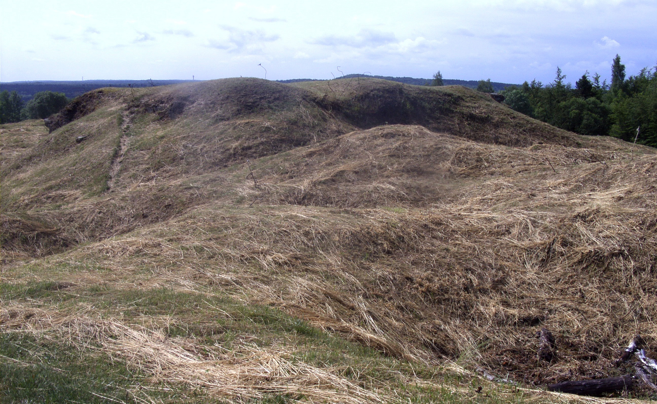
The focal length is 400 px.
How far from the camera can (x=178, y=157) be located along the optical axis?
38.3 feet

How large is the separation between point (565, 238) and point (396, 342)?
3335mm

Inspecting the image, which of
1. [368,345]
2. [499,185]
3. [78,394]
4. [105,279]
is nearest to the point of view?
[78,394]

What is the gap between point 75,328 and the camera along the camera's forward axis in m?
3.63

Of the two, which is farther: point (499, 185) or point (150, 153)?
point (150, 153)

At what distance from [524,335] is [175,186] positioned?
7855 millimetres

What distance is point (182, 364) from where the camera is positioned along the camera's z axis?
311 cm

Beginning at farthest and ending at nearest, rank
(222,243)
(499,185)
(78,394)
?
1. (499,185)
2. (222,243)
3. (78,394)

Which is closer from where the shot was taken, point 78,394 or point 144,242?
point 78,394

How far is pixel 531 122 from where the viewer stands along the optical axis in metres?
17.1

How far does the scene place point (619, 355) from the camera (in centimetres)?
423

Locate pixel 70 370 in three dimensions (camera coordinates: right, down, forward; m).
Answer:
(-1.87, 1.23, 2.93)

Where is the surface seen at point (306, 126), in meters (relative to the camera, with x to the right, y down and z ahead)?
(-0.73, -2.56, 13.67)

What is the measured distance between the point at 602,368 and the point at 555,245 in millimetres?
2145

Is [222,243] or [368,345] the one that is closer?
[368,345]

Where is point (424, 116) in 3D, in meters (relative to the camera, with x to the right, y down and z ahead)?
(4.00, -3.56, 16.81)

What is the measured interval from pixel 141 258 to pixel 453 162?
24.2 ft

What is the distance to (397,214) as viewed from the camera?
7.29 m

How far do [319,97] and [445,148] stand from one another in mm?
6865

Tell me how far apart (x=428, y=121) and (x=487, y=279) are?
12.1 m

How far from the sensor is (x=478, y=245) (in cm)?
621

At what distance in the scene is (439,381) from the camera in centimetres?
313

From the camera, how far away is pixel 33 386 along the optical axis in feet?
8.71
